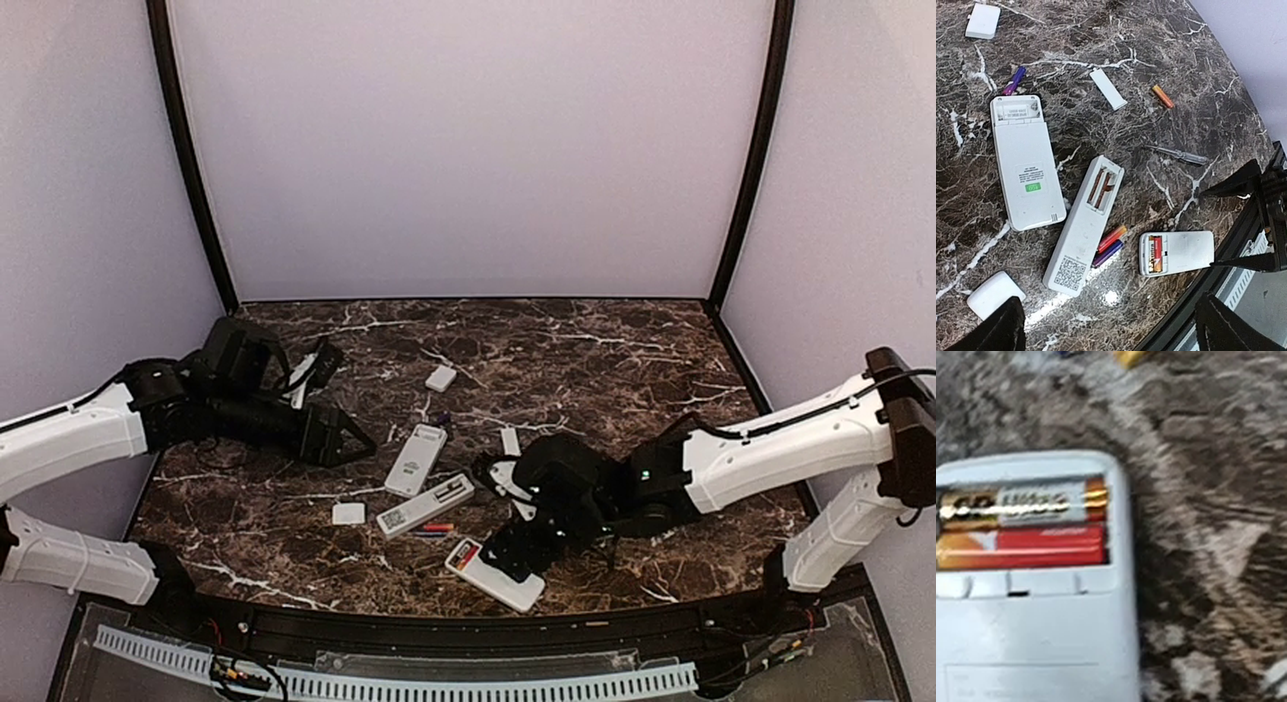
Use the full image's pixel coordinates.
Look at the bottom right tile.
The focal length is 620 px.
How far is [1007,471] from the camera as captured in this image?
14.9 cm

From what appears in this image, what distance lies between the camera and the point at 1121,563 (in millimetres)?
143

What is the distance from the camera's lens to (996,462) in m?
0.150

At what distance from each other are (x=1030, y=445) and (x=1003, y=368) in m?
0.023

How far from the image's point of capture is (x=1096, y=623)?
142 millimetres

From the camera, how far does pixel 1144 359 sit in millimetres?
159

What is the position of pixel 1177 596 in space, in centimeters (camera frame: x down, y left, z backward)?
(1.8, -1.7, -15.7)

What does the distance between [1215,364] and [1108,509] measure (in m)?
0.048

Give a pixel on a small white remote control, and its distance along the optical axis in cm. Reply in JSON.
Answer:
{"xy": [1032, 697], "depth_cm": 14.3}

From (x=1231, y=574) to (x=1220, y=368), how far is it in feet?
0.175

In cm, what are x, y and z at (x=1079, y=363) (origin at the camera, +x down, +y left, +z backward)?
(-4.4, 0.8, -16.1)

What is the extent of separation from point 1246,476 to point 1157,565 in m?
0.032

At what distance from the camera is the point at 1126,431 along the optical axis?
0.159 m

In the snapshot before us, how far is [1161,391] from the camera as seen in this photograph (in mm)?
158

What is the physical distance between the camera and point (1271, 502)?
0.154 meters
